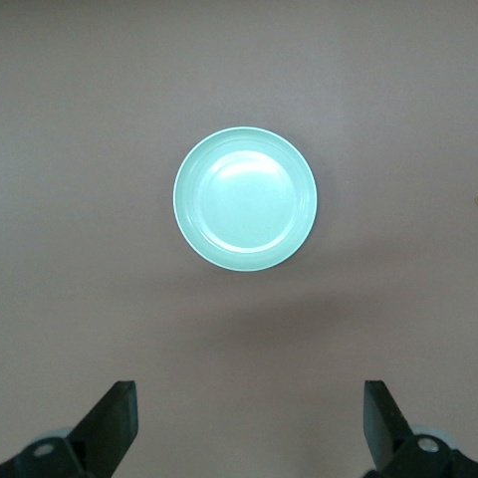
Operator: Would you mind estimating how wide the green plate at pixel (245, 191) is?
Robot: 19.8 centimeters
